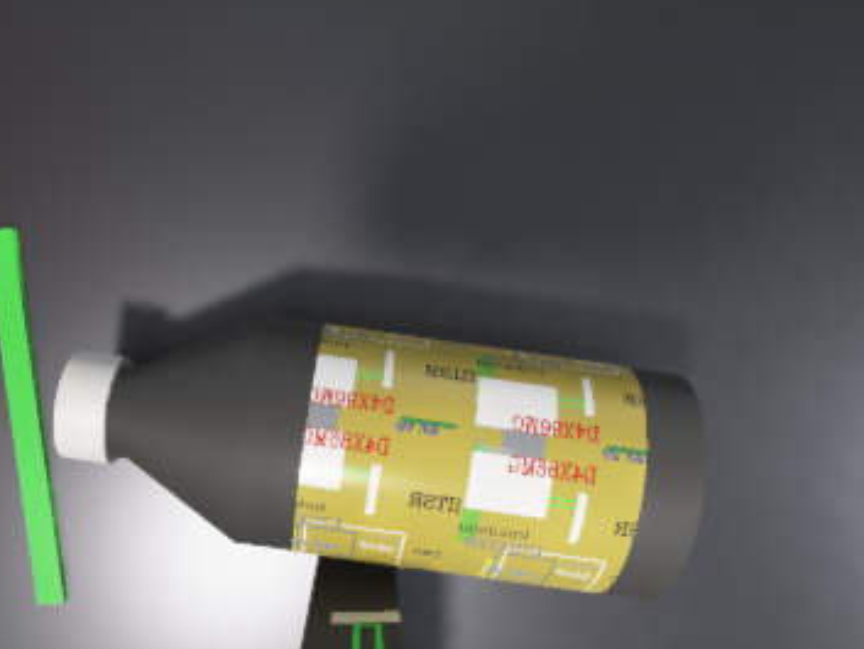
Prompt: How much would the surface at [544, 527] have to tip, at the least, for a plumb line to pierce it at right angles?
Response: ~16°

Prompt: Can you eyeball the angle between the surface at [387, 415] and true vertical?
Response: ~65°

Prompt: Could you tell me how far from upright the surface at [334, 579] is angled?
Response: ~0°

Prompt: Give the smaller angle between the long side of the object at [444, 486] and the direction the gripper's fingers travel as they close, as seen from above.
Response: ~9°

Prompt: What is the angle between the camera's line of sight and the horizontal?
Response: ~85°

